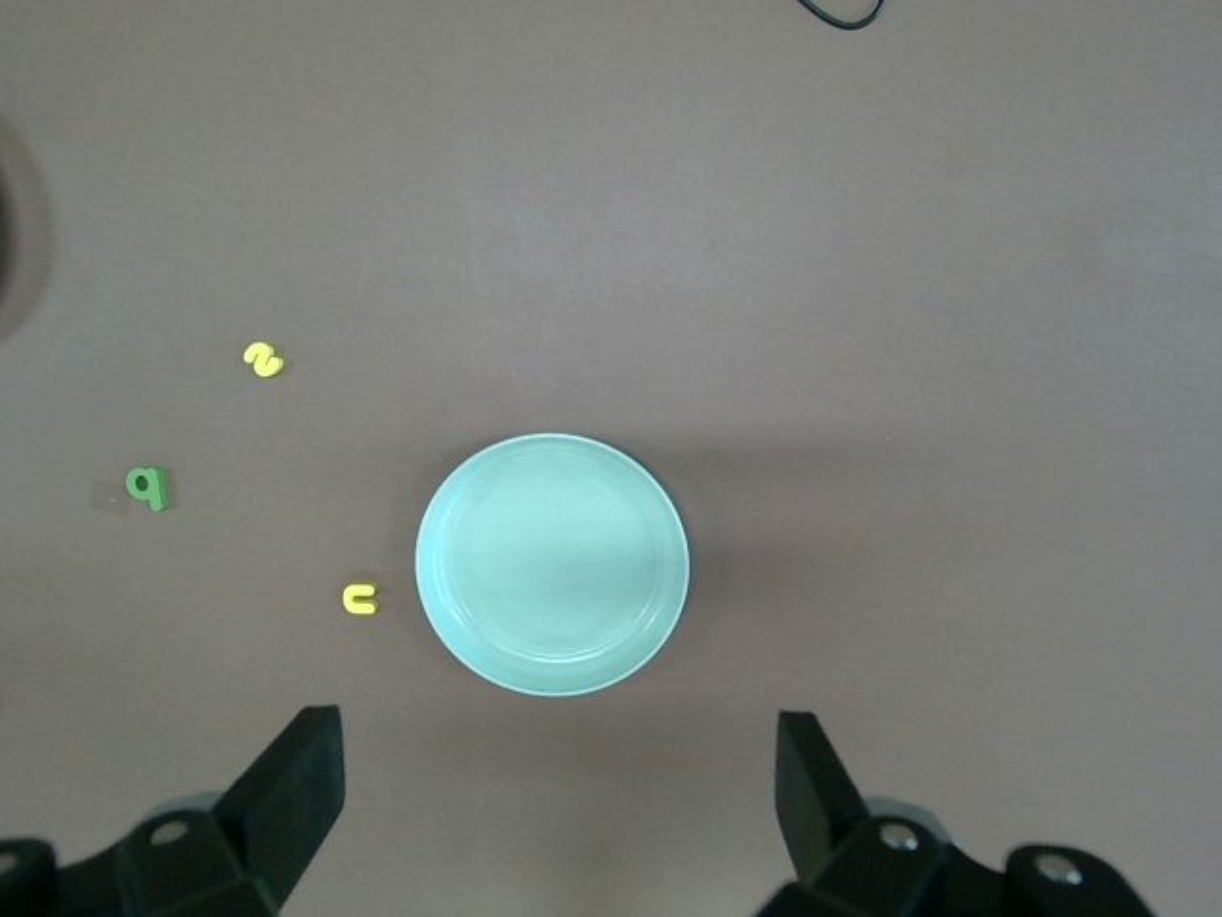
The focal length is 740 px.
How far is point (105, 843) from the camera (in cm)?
60.6
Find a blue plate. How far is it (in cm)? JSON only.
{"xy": [548, 545], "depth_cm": 55.3}
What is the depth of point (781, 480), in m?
0.545
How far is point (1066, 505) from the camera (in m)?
0.544
